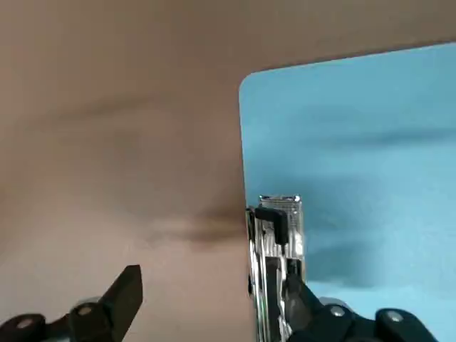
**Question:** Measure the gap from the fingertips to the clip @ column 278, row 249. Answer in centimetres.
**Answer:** 4

